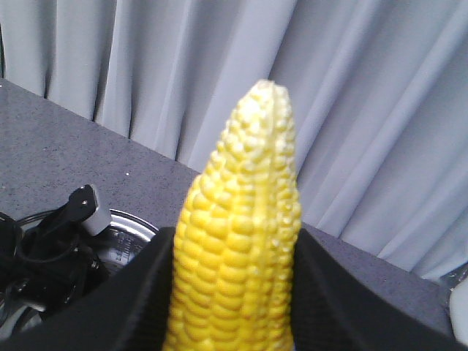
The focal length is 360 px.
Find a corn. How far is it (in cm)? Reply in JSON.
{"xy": [239, 224], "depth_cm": 9.3}
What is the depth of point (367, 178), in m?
0.662
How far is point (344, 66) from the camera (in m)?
0.575
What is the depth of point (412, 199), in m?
0.672
